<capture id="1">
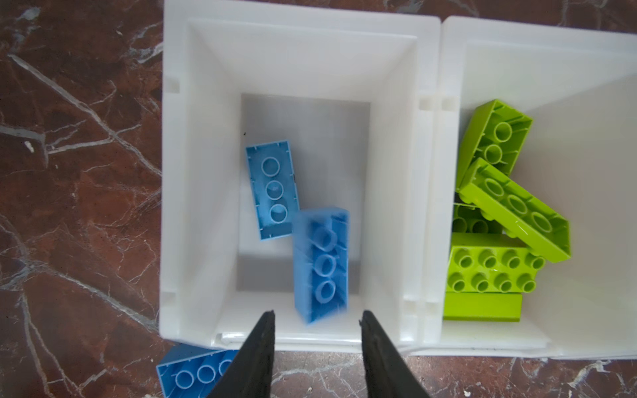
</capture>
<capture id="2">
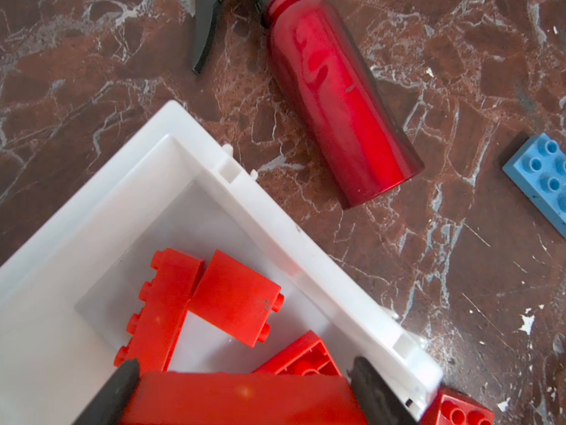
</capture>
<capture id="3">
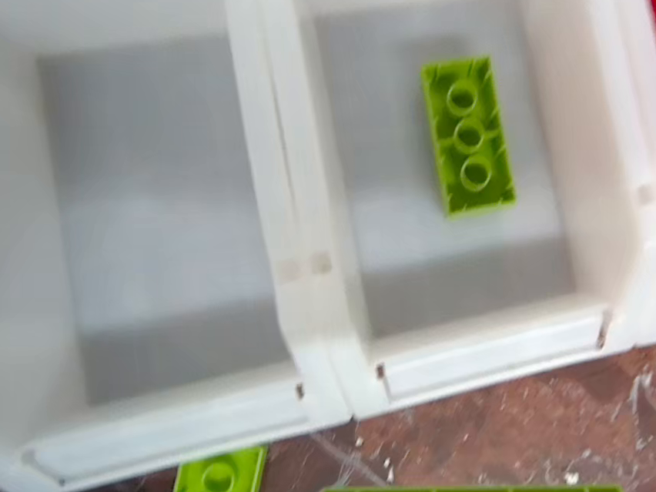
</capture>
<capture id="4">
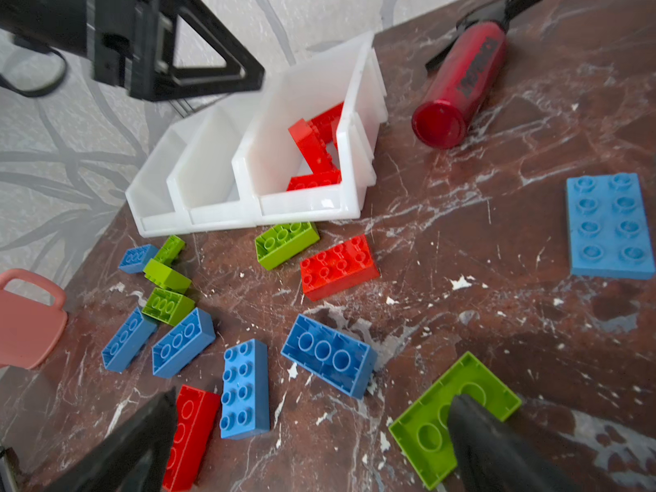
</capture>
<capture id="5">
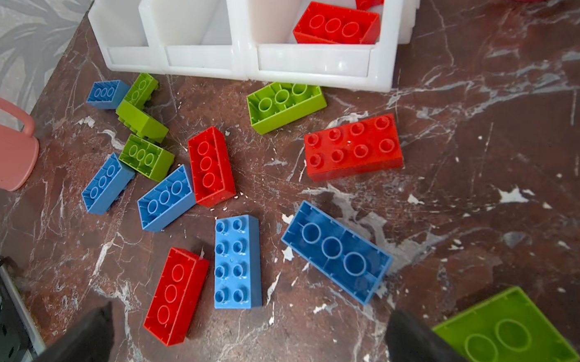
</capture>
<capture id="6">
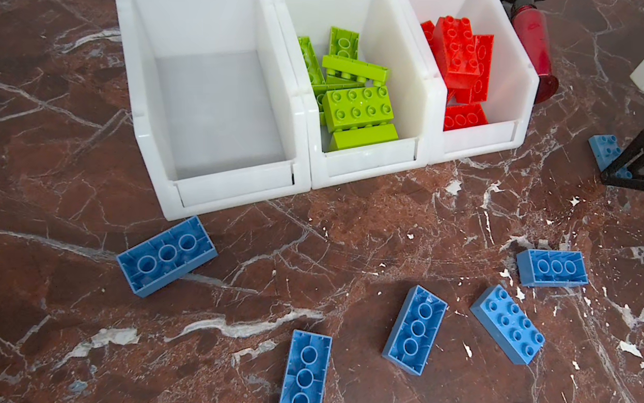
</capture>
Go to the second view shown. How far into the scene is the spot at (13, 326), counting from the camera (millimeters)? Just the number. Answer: 112
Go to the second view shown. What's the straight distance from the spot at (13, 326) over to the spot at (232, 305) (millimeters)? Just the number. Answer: 93
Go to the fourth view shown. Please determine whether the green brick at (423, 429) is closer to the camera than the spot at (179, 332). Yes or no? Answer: Yes
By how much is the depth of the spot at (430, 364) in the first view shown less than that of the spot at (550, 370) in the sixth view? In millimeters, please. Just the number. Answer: 118
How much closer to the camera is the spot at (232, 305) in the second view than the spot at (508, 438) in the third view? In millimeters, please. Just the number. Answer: 78
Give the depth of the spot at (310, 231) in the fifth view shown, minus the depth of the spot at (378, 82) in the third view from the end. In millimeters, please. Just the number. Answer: -95
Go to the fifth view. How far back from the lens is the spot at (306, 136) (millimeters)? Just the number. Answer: 223
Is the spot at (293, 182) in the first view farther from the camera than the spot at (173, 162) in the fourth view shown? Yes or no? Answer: No
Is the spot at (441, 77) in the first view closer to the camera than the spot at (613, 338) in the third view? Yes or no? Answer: Yes
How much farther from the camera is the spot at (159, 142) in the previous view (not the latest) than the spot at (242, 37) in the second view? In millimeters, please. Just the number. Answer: 104
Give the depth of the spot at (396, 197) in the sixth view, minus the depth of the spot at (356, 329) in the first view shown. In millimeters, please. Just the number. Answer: 210
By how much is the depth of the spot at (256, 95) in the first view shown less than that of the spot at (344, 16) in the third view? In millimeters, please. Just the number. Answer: 82
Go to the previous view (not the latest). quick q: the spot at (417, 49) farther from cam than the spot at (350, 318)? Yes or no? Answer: Yes
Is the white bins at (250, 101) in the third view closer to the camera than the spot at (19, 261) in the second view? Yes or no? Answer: No
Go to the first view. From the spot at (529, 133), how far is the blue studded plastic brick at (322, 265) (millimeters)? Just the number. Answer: 184
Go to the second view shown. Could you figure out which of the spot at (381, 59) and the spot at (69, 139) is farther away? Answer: spot at (381, 59)
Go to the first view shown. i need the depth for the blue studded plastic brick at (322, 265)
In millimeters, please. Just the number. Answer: 134
